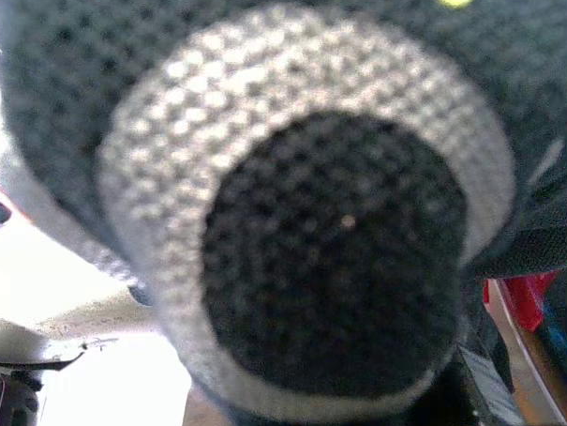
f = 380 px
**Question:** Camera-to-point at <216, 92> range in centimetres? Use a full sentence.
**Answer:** Measured from the camera, the point at <216, 92> is 6.0 centimetres away.

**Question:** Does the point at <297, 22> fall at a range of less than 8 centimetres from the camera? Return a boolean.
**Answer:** true

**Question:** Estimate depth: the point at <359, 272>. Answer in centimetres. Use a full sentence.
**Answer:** The image puts the point at <359, 272> at a depth of 7.1 centimetres.

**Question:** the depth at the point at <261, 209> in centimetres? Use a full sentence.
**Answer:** By my estimate, the point at <261, 209> is 6.6 centimetres from the camera.

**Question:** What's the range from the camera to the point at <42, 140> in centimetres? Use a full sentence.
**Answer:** Looking through the camera, the point at <42, 140> is about 6.3 centimetres away.

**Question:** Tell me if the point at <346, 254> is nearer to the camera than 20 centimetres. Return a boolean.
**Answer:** true

